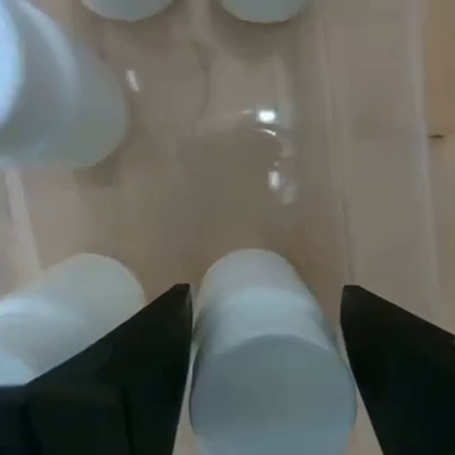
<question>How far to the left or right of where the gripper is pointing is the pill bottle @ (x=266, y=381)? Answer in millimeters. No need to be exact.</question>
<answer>Close to 2 mm left.</answer>
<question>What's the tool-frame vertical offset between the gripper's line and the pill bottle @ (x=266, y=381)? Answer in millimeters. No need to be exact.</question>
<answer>Nudge it 8 mm down.</answer>
